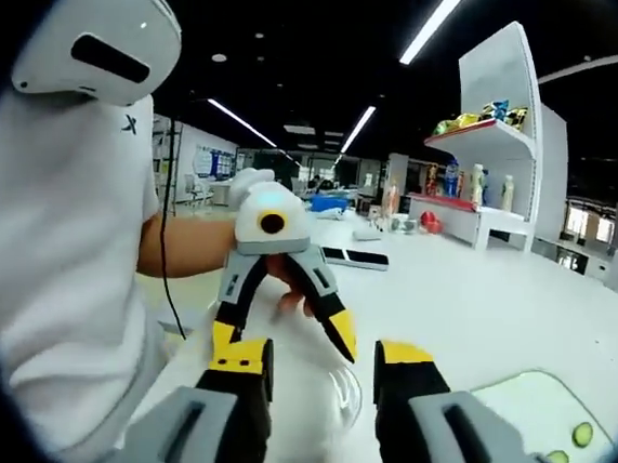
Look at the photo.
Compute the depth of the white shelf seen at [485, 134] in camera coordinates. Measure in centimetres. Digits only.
71.9

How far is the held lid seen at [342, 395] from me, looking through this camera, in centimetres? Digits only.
15.1

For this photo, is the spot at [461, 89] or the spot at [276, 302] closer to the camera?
spot at [276, 302]

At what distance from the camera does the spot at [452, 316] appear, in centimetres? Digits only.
26.5

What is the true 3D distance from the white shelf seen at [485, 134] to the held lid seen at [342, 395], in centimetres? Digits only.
109.9

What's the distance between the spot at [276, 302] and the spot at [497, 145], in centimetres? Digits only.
114.1

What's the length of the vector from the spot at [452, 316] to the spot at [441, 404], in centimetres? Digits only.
28.5

